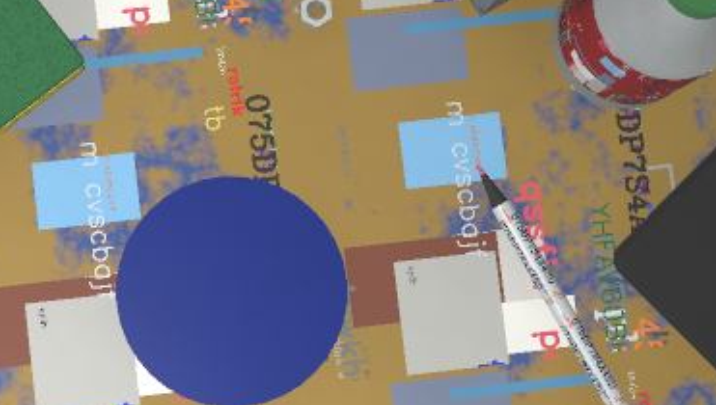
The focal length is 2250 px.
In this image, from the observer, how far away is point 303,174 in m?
0.950

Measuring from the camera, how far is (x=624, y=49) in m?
0.865

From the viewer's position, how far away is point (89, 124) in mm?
943

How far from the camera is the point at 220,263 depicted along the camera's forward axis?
93.9cm

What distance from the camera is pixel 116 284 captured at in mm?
934

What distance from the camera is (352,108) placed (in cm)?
95.5

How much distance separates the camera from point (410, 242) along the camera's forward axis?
0.952 m

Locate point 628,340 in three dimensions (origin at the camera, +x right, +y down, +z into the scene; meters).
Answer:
(0.113, 0.058, 0.957)

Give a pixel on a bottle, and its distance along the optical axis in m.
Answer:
[657,12], 0.846 m

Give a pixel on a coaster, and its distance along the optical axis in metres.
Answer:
[232,292], 0.939 metres

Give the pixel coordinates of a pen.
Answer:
[568,321]

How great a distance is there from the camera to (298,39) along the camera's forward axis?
0.955m
